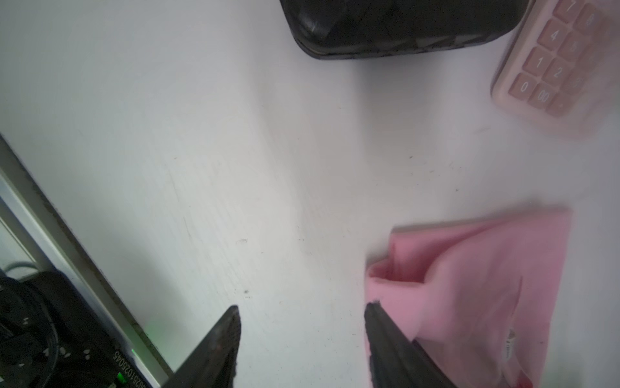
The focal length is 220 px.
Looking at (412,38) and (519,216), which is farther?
(519,216)

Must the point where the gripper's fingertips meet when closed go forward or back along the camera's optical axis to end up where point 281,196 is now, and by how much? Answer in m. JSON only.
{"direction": "forward", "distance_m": 0.079}

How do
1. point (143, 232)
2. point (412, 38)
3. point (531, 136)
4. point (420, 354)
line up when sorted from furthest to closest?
point (531, 136), point (143, 232), point (412, 38), point (420, 354)

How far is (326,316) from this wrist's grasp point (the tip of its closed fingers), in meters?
0.134

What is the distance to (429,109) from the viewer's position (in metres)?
0.176

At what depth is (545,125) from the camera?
0.613 ft

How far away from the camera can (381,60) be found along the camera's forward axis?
16.0 centimetres

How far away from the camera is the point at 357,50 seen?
132 mm

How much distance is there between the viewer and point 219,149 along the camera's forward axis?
157 millimetres

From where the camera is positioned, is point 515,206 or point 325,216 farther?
point 515,206

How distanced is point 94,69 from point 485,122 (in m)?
0.291

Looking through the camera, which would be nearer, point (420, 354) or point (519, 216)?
point (420, 354)

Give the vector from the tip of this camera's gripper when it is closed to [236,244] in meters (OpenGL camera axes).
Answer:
(-0.057, 0.010, -0.083)

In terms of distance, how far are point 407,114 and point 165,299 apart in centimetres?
24.5

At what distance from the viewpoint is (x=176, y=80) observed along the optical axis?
0.143 m

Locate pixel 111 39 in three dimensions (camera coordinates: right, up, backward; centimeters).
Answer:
(-11.9, 8.7, -13.2)

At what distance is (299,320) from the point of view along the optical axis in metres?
0.208

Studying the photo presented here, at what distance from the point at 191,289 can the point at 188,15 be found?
0.187 metres

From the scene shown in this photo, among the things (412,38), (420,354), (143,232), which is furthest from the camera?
(143,232)

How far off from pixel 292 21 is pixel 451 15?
0.102 meters

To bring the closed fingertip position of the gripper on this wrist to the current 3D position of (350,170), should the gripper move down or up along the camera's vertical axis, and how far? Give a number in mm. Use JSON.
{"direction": "up", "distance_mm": 67}

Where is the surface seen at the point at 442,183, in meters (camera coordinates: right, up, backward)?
(0.122, 0.007, -0.195)

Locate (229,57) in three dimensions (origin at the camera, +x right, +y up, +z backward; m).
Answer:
(-0.051, 0.083, -0.144)

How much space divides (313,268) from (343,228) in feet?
0.144

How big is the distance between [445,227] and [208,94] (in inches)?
9.02

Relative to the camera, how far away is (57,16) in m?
0.126

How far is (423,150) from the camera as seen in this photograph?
0.605 ft
